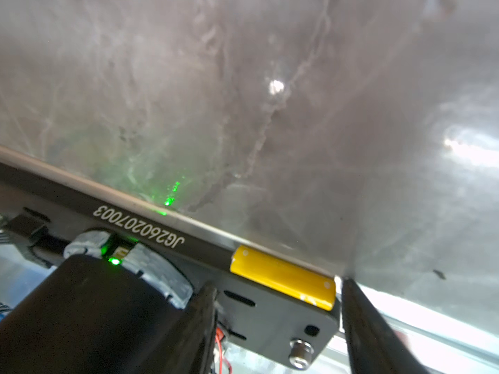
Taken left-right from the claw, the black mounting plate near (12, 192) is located 0.126 m left.
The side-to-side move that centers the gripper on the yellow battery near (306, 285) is 0.011 m right.
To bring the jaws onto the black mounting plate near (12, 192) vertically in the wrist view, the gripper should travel 0.025 m up.
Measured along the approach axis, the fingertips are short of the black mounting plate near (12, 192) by 0.034 m.
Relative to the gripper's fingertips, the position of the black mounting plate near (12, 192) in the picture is higher.
